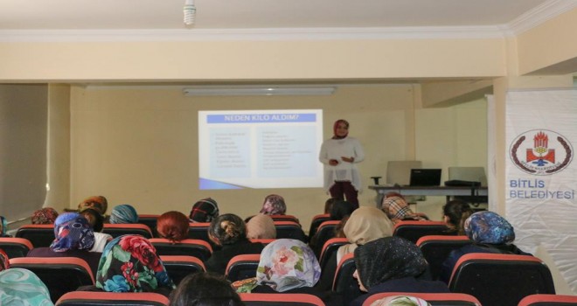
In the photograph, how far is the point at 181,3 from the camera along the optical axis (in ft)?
16.1

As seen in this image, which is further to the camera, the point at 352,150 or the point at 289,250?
the point at 352,150

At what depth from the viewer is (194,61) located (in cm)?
601

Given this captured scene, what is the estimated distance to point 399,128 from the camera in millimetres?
9883

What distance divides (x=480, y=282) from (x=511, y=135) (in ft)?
10.3

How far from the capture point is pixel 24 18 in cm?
544

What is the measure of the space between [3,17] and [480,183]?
20.8ft

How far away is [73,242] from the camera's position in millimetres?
3236

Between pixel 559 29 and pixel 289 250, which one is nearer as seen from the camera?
pixel 289 250

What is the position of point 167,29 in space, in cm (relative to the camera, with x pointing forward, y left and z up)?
(595, 112, 115)

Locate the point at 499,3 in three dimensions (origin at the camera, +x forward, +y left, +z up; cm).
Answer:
(499, -164, 117)

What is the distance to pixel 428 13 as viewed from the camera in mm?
5371

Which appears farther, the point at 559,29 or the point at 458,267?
the point at 559,29

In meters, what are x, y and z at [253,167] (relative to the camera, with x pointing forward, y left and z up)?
(9.56, 0.53, -0.22)

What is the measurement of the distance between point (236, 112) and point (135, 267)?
741 centimetres

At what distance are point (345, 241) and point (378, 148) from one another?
21.2 ft

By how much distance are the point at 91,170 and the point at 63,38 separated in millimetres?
3998

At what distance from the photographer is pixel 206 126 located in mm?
9641

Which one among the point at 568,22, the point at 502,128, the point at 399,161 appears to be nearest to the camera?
the point at 568,22

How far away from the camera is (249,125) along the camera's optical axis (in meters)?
9.55

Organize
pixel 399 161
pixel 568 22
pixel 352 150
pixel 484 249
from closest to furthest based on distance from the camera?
pixel 484 249 → pixel 568 22 → pixel 352 150 → pixel 399 161

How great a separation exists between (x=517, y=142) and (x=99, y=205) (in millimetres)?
3739

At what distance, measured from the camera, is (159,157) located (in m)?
9.74
